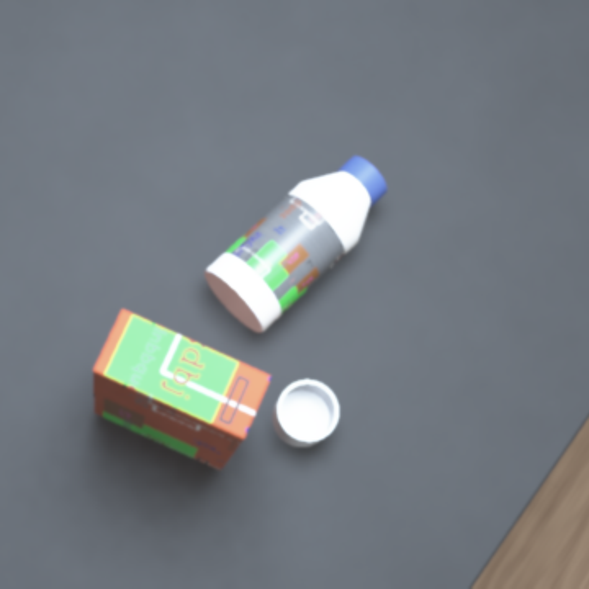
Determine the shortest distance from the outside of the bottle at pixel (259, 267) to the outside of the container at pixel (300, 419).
4 centimeters
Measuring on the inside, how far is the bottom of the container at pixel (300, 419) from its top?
2 centimeters
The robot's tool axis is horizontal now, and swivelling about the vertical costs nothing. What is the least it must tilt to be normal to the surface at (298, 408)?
90 deg
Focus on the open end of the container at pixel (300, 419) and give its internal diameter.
3 centimeters
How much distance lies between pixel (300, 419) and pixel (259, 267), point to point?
10 centimeters
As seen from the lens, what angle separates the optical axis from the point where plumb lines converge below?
16 deg
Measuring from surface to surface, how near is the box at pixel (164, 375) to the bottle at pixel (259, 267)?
5 centimeters
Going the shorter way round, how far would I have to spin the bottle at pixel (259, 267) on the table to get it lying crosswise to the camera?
45 deg
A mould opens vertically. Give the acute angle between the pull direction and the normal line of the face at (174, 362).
0 deg
